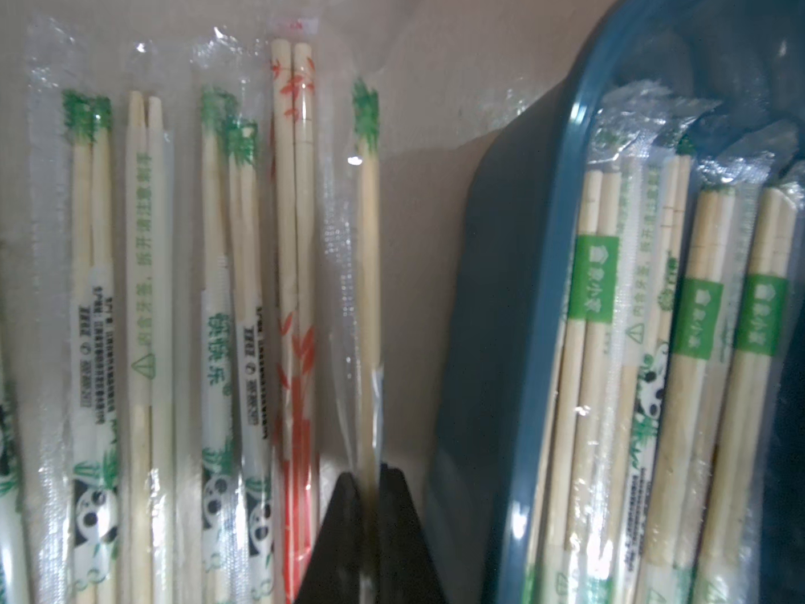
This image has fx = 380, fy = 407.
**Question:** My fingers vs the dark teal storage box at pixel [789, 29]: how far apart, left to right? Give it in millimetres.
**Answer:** Right by 97 mm.

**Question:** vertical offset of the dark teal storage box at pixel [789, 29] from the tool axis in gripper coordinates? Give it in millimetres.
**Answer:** Up by 96 mm.

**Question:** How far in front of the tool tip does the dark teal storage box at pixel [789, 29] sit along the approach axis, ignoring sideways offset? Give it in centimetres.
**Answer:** 4.1 cm.

